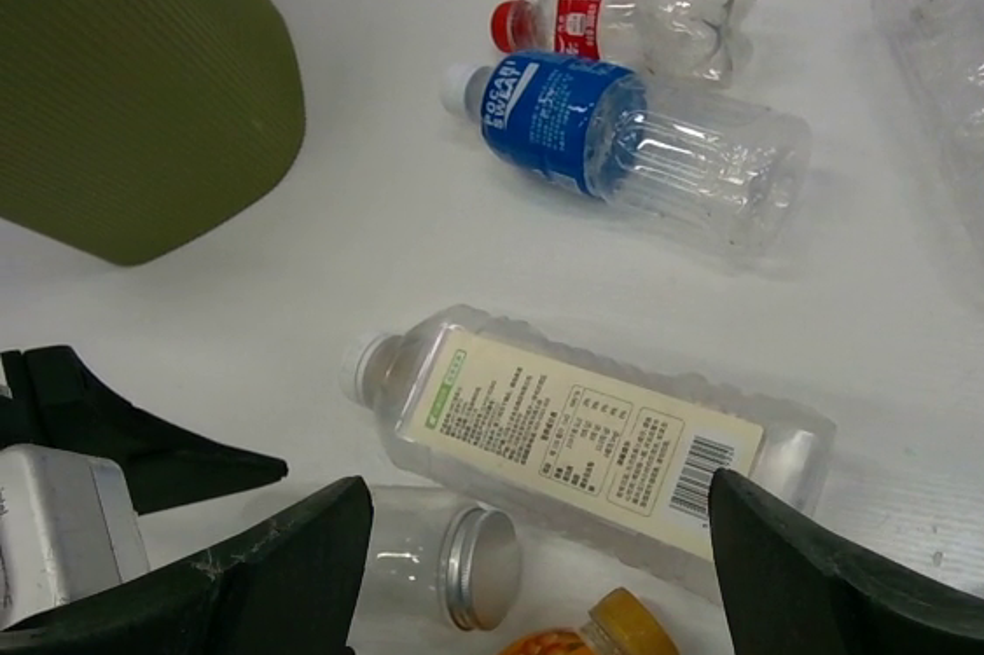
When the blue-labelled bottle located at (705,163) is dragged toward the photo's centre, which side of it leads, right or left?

left

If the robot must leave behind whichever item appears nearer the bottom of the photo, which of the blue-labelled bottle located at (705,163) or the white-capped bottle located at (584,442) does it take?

the blue-labelled bottle

